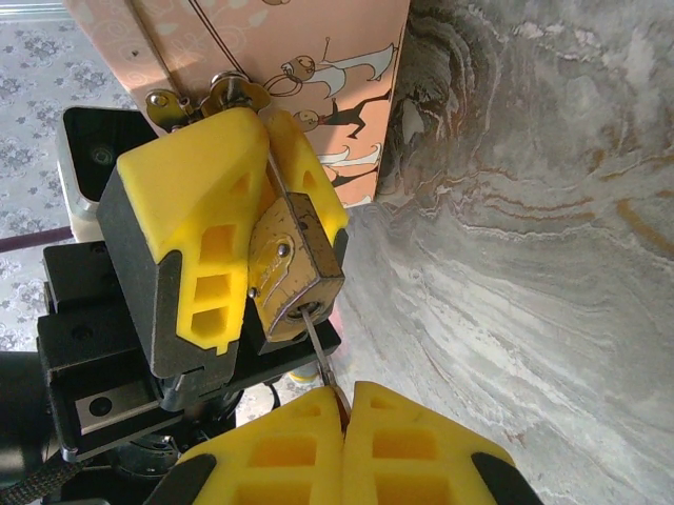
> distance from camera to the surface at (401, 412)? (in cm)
I'd say 7.7 cm.
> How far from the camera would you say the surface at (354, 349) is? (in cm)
About 37.2 cm from the camera.
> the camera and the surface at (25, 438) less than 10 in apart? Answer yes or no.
Yes.
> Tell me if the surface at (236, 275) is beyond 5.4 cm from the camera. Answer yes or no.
Yes.
